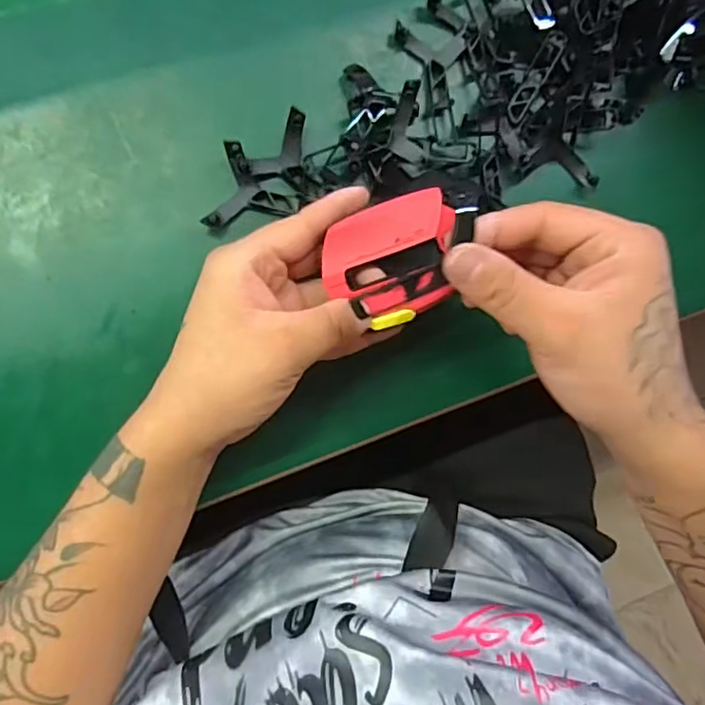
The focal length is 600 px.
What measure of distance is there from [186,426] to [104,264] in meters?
0.123

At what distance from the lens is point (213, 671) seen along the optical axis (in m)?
0.322

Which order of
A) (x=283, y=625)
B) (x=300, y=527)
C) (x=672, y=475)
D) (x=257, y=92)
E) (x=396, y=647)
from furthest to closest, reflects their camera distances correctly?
(x=300, y=527) → (x=257, y=92) → (x=283, y=625) → (x=396, y=647) → (x=672, y=475)

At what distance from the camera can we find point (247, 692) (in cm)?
30.5

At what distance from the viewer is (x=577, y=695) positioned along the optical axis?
0.265 meters

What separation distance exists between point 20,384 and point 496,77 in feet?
1.097

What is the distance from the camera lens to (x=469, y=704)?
278 mm

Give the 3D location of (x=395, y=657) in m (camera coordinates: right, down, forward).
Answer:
(0.021, 0.149, 0.296)

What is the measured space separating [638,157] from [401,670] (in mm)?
351

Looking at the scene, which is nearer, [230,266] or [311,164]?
[230,266]

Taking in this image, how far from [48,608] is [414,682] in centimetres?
17.7

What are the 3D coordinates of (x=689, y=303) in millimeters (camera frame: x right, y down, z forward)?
(237, -35, 422)

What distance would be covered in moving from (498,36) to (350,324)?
213mm

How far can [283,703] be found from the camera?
0.295 metres

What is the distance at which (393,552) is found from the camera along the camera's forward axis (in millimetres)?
382

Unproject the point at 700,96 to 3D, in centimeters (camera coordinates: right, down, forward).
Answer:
(22.8, -16.8, 39.2)

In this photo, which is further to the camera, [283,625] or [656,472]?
[283,625]

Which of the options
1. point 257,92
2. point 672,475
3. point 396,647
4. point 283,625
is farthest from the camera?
point 257,92

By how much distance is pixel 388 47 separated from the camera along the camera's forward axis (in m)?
0.368

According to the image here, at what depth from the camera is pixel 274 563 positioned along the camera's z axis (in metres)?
0.389

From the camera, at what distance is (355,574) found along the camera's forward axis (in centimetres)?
36.7

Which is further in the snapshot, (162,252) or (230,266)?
(162,252)

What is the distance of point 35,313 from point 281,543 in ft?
0.695
